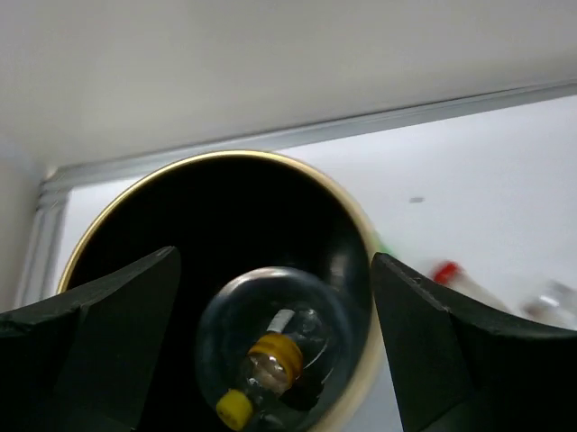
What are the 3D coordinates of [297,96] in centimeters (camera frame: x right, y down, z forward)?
(1.6, -20.4, 58.7)

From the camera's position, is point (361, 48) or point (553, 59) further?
point (553, 59)

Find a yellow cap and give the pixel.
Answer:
(234, 409)

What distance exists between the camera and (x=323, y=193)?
273 mm

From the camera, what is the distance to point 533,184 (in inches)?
21.57

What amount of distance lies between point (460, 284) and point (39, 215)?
69.1 cm

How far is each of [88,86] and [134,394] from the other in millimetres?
536

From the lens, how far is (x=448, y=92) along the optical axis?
0.63 meters

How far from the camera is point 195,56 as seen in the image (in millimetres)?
498

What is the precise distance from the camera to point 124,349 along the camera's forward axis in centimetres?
10.2

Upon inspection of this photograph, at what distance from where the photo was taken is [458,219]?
53.1 centimetres

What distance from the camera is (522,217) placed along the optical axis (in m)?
0.52

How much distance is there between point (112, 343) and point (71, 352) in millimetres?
18

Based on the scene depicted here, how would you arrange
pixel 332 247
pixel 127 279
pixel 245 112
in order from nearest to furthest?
pixel 127 279 < pixel 332 247 < pixel 245 112

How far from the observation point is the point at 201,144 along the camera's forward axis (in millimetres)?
641

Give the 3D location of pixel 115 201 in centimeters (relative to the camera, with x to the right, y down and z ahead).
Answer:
(-13.9, -1.5, 28.3)

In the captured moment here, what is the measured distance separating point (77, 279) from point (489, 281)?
48.7 cm

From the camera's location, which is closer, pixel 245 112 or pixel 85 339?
pixel 85 339
